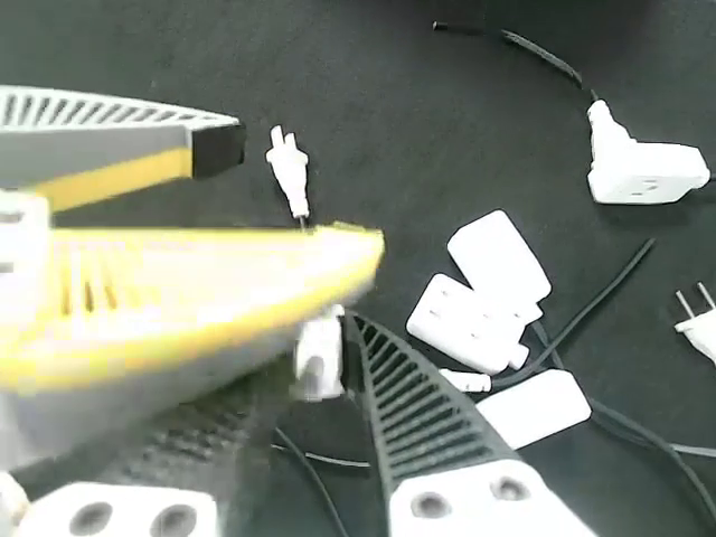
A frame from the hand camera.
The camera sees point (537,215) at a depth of 11.0 inches.
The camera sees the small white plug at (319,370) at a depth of 4.8 inches.
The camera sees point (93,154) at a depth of 4.7 inches.
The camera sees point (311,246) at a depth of 3.9 inches.
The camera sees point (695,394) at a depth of 9.4 inches.
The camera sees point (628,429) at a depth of 9.2 inches.
